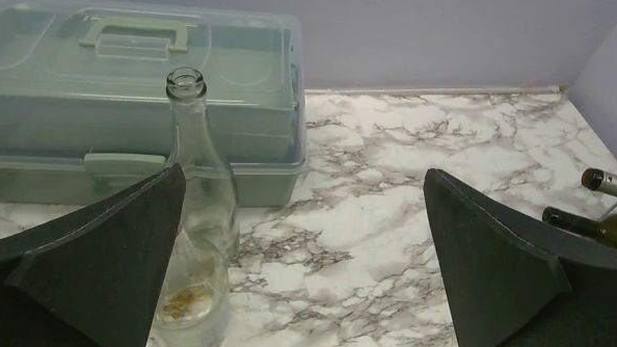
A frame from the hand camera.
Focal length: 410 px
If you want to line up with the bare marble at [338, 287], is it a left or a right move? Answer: right
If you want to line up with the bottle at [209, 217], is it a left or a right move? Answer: left
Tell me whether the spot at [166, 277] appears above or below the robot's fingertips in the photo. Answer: below
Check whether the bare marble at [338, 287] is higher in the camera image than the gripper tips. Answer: no
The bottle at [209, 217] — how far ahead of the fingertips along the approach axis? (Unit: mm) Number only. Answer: 126
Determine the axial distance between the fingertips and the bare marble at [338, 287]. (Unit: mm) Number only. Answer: 99
